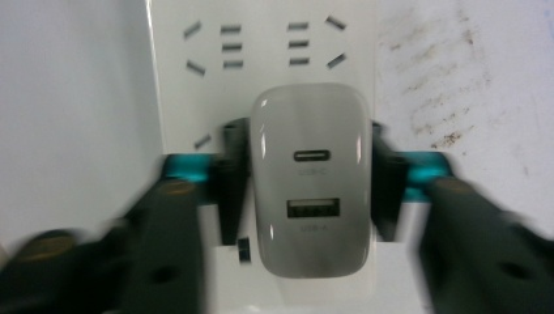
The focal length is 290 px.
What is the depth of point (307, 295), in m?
0.12
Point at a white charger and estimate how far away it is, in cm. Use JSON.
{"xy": [310, 127], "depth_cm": 8.2}
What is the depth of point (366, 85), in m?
0.11
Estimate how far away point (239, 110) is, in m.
0.11
